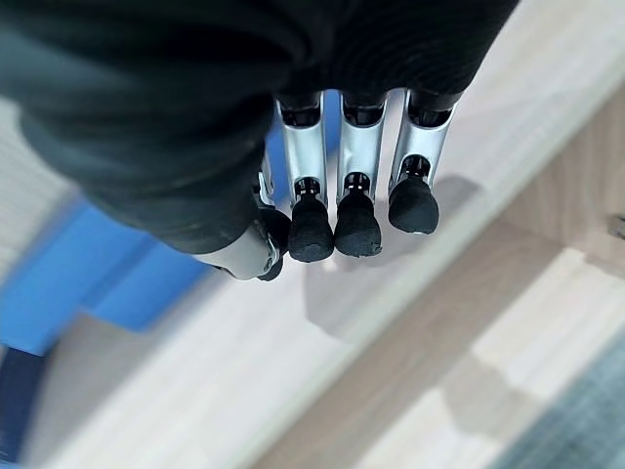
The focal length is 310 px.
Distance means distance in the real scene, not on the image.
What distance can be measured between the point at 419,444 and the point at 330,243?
1.444 feet

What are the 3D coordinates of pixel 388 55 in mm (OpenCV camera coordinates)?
(18, -39, 62)

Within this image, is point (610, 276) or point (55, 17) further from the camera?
point (610, 276)

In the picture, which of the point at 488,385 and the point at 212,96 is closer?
the point at 212,96

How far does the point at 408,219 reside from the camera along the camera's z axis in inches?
4.66

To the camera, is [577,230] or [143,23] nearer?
[143,23]

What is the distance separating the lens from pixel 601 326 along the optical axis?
1.297 ft

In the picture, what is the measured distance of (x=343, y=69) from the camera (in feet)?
0.219

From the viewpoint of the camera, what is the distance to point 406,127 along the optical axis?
0.119m

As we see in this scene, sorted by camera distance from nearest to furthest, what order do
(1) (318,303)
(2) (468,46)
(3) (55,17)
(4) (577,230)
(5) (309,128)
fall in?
(3) (55,17) < (2) (468,46) < (5) (309,128) < (1) (318,303) < (4) (577,230)

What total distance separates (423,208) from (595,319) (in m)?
0.459

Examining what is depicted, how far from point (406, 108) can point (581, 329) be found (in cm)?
47.1

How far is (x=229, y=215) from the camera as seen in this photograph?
0.228 ft

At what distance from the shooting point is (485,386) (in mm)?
427

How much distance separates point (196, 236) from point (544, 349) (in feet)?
1.691

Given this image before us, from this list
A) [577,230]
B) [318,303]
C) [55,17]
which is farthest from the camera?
[577,230]

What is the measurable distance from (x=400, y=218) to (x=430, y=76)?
0.185 ft

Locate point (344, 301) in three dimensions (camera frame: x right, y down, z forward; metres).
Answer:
(0.027, 0.030, 0.178)

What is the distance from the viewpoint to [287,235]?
0.122 meters

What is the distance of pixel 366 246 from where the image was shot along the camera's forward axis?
4.50 inches

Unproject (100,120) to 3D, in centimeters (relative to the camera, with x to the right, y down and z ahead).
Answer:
(-2.6, -1.7, 4.1)

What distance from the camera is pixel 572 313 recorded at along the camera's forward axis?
413 mm

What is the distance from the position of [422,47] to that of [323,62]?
20 millimetres
